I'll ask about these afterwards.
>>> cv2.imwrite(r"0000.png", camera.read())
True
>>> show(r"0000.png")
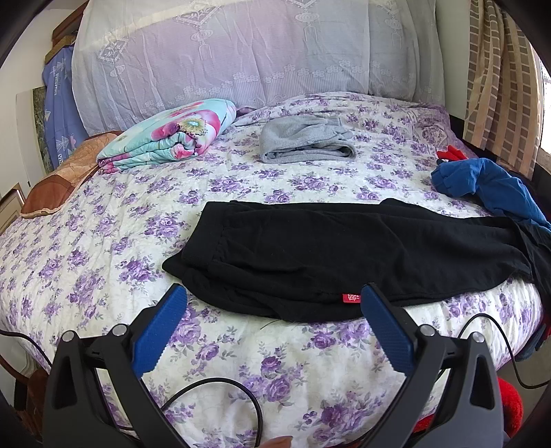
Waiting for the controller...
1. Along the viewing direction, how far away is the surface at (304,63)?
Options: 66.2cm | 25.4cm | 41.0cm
66.2cm
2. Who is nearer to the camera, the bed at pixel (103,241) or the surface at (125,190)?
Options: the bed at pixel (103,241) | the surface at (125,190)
the bed at pixel (103,241)
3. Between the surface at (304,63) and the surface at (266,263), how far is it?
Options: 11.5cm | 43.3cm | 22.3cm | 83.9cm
83.9cm
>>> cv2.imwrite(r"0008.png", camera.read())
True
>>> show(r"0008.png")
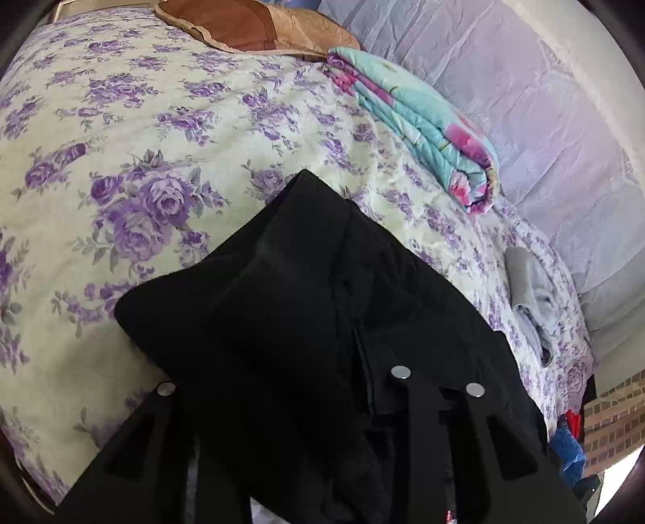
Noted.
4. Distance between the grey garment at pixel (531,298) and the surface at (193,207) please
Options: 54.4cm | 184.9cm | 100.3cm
54.4cm
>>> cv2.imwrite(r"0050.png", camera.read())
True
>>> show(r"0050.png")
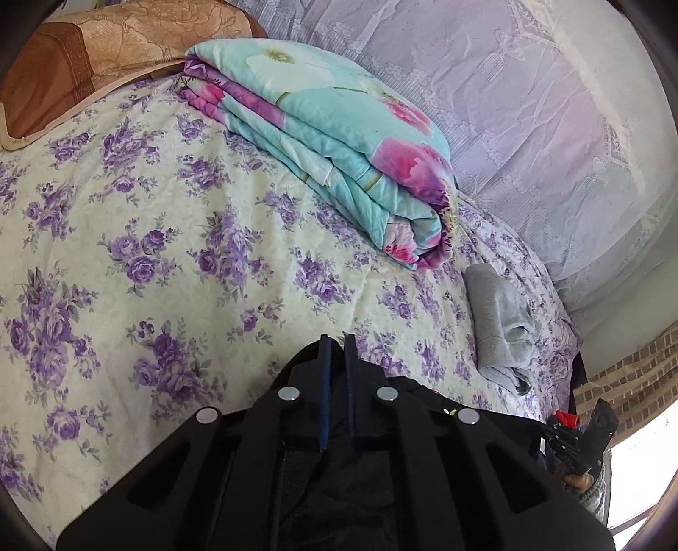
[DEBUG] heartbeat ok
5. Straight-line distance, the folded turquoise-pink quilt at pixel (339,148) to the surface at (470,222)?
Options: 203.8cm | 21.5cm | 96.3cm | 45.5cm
45.5cm
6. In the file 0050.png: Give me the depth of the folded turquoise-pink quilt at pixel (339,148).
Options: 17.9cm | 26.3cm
26.3cm
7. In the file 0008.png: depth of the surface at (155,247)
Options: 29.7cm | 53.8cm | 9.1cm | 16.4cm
9.1cm
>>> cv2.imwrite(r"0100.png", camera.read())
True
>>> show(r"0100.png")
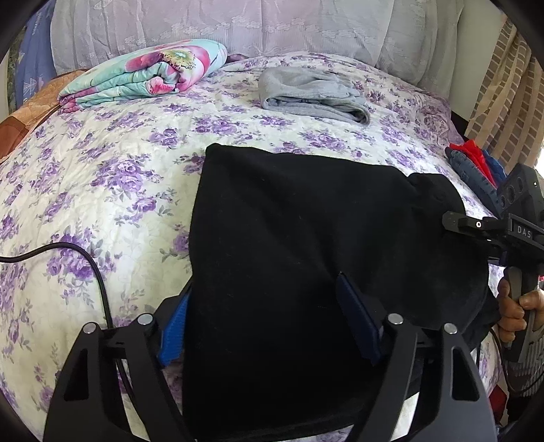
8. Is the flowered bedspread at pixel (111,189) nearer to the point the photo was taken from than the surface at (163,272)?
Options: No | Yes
No
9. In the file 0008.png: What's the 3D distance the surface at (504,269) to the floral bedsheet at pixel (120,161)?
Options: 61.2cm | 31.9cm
61.2cm
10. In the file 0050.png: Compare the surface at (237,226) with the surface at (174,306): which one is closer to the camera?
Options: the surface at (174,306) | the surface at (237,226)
the surface at (174,306)
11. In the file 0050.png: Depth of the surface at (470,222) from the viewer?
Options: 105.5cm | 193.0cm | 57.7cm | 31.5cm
57.7cm
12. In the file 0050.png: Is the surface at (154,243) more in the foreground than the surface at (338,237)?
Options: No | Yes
Yes
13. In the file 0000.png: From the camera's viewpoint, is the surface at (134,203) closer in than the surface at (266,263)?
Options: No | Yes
No
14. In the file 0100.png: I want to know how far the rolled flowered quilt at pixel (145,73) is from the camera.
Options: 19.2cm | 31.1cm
31.1cm
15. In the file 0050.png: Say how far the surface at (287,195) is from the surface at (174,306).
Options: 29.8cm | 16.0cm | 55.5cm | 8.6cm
16.0cm
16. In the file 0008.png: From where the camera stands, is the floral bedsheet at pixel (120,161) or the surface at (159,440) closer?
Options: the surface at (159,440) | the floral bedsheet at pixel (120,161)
the surface at (159,440)
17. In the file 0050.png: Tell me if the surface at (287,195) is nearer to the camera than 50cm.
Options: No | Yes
Yes
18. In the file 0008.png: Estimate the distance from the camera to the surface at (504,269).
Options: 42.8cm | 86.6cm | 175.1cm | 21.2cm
42.8cm
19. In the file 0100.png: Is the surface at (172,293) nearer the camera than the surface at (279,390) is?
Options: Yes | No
No
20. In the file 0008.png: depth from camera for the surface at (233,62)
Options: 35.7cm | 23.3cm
23.3cm
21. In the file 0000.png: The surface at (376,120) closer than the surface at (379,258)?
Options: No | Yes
No
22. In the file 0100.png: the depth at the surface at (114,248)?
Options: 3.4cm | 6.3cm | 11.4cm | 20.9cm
11.4cm
